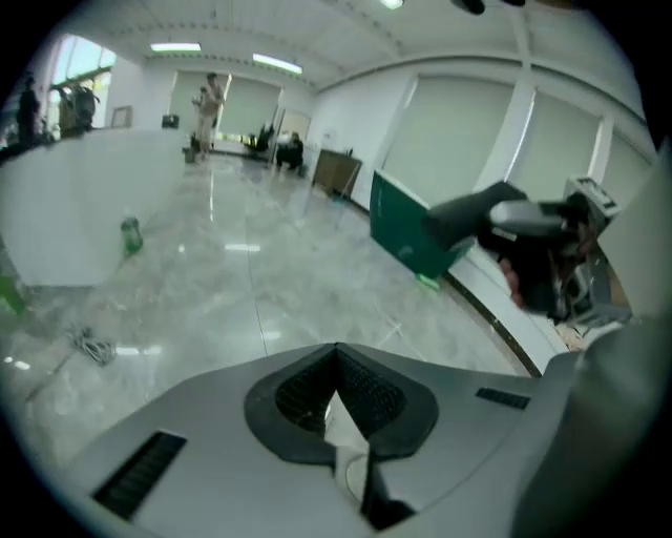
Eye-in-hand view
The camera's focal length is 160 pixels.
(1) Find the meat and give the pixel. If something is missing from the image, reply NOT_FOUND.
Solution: NOT_FOUND
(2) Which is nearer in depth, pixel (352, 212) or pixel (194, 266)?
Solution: pixel (194, 266)
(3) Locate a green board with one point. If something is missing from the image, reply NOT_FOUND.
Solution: (404, 232)
